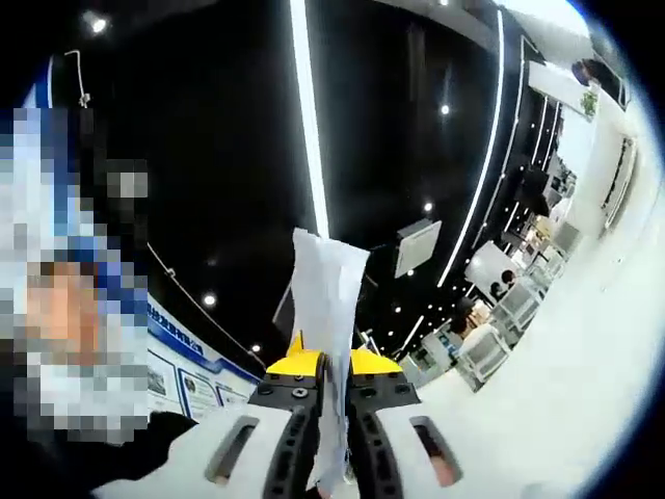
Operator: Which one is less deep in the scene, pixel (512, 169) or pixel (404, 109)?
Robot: pixel (404, 109)
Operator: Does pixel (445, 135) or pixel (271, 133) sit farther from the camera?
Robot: pixel (445, 135)
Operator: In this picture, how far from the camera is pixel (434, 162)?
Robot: ~284 centimeters
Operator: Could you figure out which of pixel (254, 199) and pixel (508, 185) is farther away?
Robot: pixel (508, 185)
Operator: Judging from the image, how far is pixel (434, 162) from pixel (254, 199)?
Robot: ~257 centimeters
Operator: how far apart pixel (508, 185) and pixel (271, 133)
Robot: ~594 centimeters
